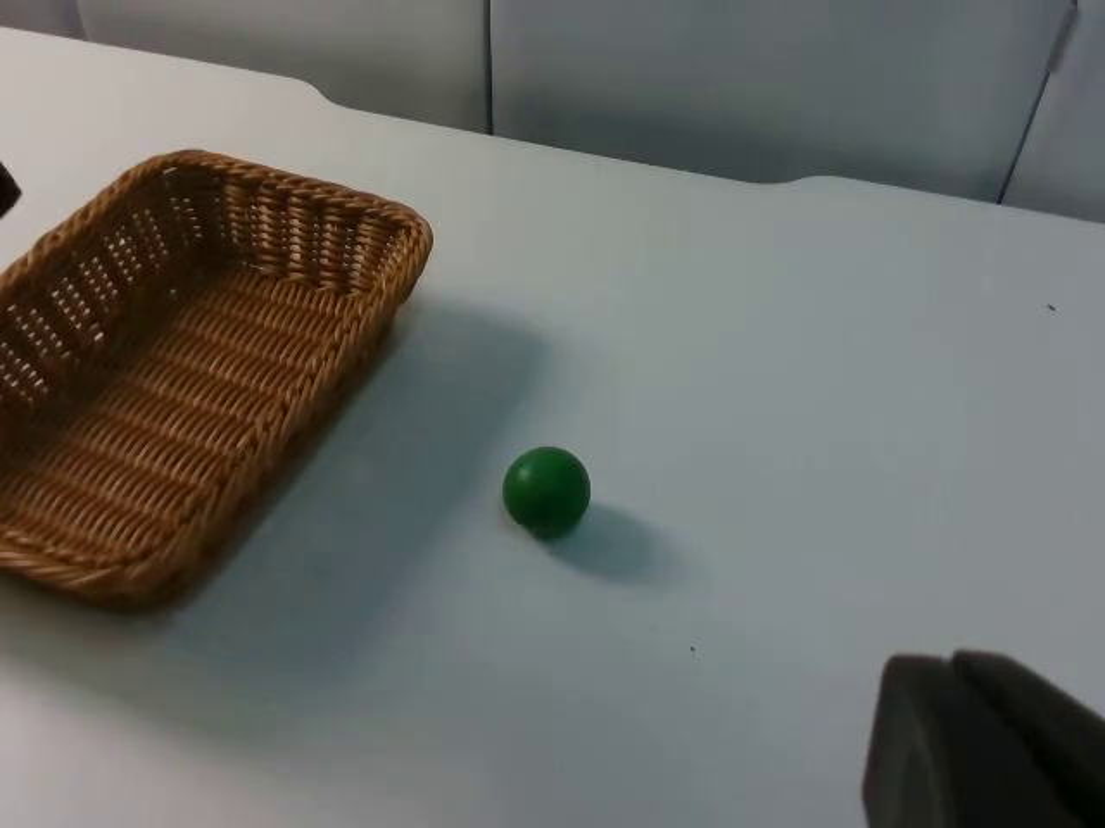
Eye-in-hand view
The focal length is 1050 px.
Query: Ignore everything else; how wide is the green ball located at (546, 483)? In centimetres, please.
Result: Width-wise, the green ball located at (546, 483) comes in at 4.3 cm.
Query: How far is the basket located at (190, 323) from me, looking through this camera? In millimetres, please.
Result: The camera sees the basket located at (190, 323) at a depth of 633 mm.
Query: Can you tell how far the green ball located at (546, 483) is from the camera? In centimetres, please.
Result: Relative to the camera, the green ball located at (546, 483) sits at a depth of 51.6 cm.
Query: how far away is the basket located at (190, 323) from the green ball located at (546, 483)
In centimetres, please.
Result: From the green ball located at (546, 483) to the basket located at (190, 323) it is 26.0 cm.
